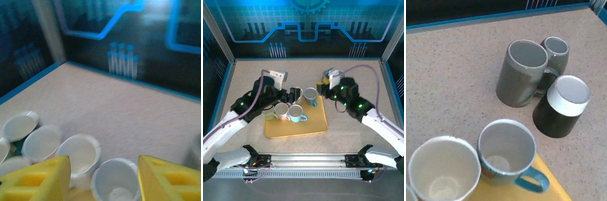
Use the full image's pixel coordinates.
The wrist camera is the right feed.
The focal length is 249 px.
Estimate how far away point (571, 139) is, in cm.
49.5
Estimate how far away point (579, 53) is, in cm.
65.9
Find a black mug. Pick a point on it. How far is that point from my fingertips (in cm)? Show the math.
Where the fingertips would meet: pixel (517, 198), depth ≈ 9.3 cm
Black mug: pixel (562, 106), depth ≈ 42.5 cm
Forward = object depth - fingertip depth = 42.5 - 9.3 = 33.2 cm
Right of the fingertips ≈ 8.1 cm
Down from the fingertips ≈ -3.5 cm
Total distance = √(forward² + right² + down²) = √(33.2² + 8.1² + (-3.5)²) = 34.4 cm
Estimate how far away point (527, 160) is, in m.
0.35
